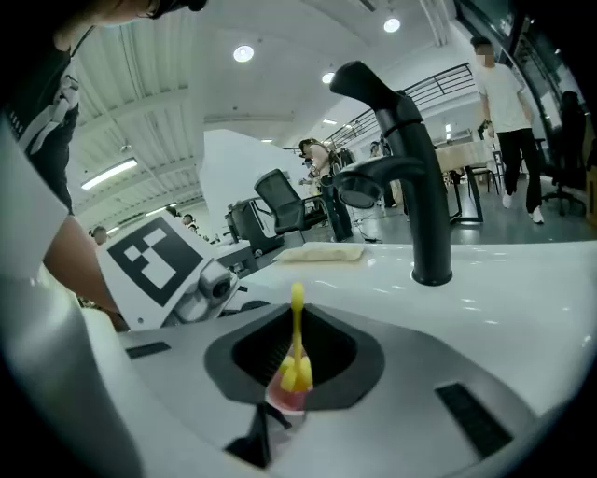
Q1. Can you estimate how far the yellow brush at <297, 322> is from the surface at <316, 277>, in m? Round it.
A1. 0.13 m

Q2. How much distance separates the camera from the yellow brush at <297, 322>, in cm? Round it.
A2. 10 cm

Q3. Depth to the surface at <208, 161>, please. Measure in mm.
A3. 2716 mm

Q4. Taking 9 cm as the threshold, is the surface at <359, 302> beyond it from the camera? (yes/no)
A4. Yes

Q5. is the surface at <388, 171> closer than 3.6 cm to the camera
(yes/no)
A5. No

